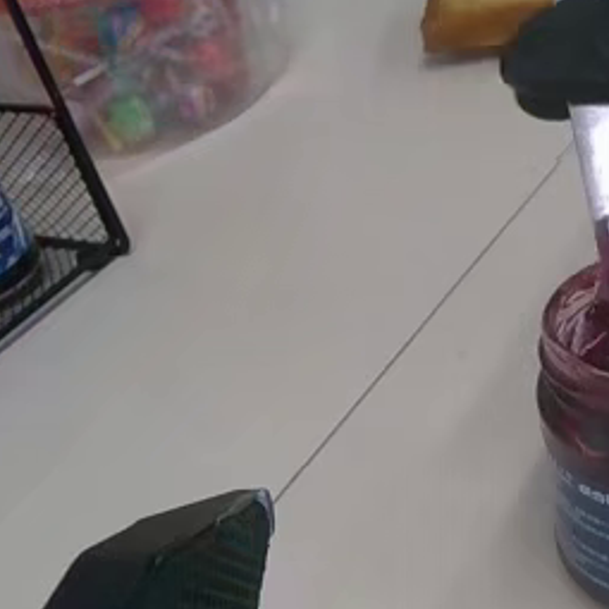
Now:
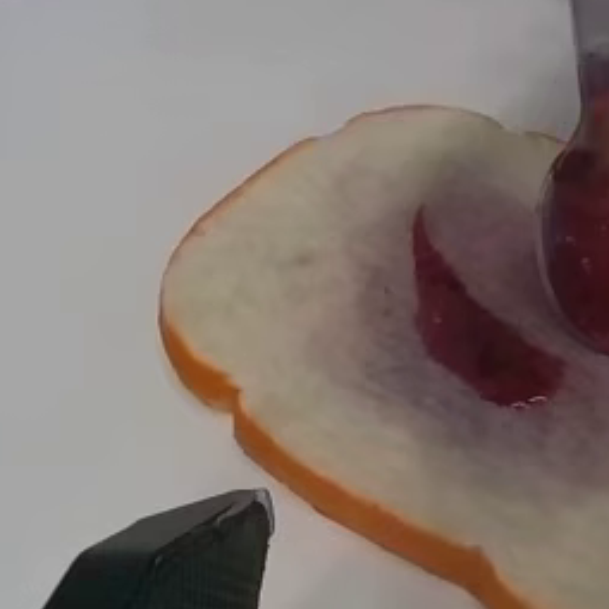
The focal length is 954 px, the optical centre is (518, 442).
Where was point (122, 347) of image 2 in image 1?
out of view
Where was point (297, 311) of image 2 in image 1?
out of view
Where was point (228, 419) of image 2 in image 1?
out of view
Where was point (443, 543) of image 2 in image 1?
out of view
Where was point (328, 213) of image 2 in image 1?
out of view
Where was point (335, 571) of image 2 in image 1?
out of view
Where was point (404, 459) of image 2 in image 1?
out of view
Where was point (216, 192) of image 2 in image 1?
out of view
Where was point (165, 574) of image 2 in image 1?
on the gripper
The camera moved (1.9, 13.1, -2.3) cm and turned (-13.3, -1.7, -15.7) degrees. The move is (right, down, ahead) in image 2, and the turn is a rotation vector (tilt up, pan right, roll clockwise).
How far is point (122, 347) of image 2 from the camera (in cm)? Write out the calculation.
Same point in image 1: out of view, so can't triangulate
Depth by eye ≈ 19.8 cm
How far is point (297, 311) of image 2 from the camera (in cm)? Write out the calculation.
Same point in image 1: out of view, so can't triangulate
Depth by eye ≈ 19.0 cm
